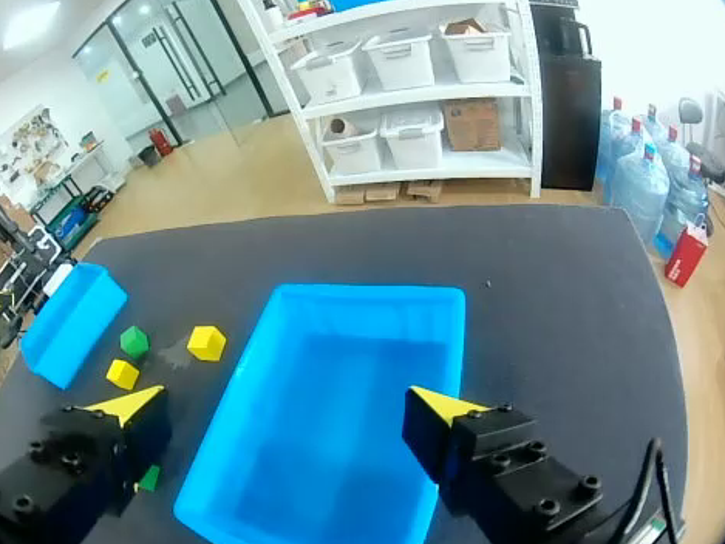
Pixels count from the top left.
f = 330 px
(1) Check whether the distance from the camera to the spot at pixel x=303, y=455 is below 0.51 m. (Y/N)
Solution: Y
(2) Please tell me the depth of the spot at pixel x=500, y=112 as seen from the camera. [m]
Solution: The estimated depth of the spot at pixel x=500, y=112 from the camera is 1.51 m.
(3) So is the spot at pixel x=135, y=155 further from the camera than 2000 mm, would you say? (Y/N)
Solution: Y
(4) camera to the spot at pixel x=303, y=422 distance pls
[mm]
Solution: The depth of the spot at pixel x=303, y=422 is 269 mm.
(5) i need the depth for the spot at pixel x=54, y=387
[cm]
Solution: In camera coordinates, the spot at pixel x=54, y=387 has a depth of 36 cm.
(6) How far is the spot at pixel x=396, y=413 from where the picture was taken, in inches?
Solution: The spot at pixel x=396, y=413 lies at roughly 10 in from the camera.
